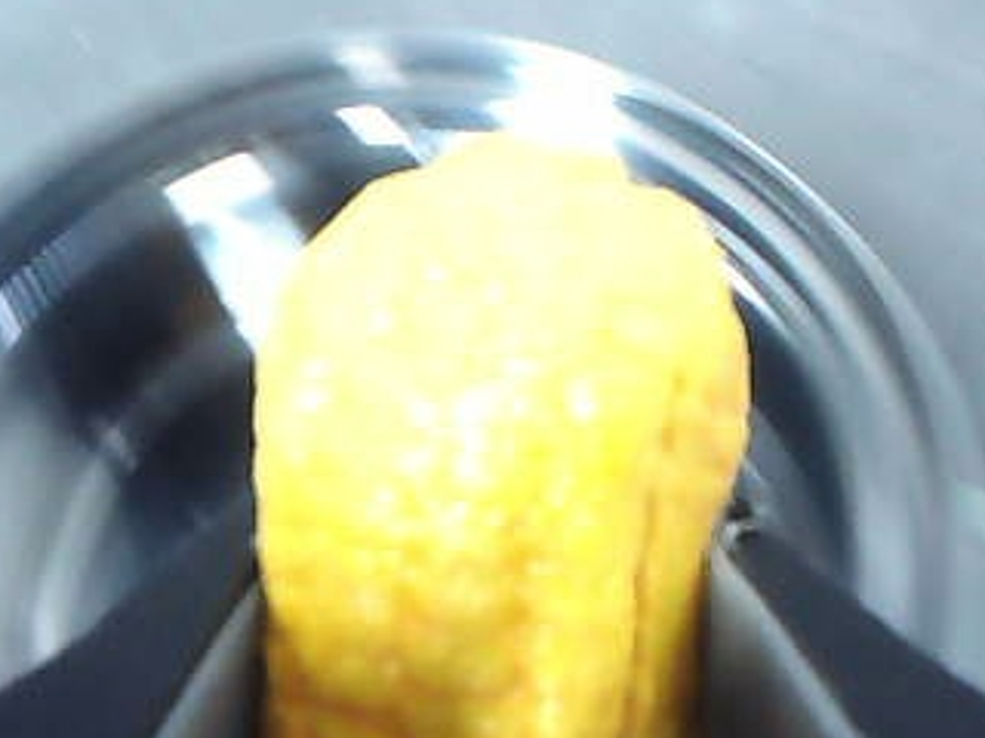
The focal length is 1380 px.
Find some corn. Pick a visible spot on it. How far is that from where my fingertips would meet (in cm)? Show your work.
Where the fingertips would meet: at (487, 518), depth ~ 13.4 cm
Corn: at (503, 401), depth ~ 9.9 cm
Forward = object depth - fingertip depth = 9.9 - 13.4 = -3.5 cm
Right of the fingertips ~ 0.1 cm
Down from the fingertips ~ -1.5 cm
Total distance = sqrt(forward**2 + right**2 + down**2) = sqrt((-3.5)**2 + 0.1**2 + (-1.5)**2) = 3.8 cm
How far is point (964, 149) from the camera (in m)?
0.46
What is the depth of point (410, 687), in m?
0.10
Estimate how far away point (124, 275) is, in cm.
32.7
